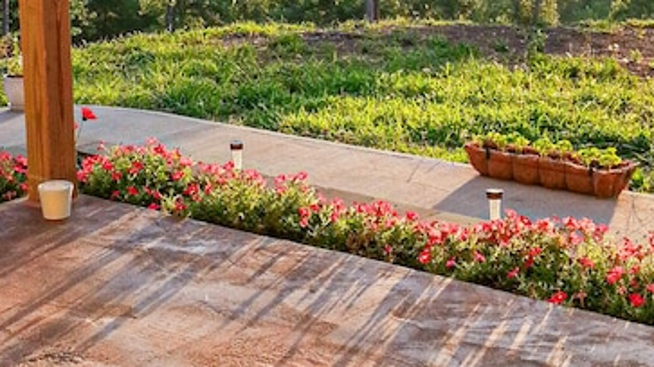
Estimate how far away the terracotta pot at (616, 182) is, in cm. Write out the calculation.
Edge pixels: (591, 174), (633, 174)
Physical size ~ 19.8 cm
Size in pixels = 633 - 591 = 42 px
Focal length ~ 1140 px
Depth = focal length * physical size / size in pixels = 1140 * 19.8 / 42 = 537.4 cm
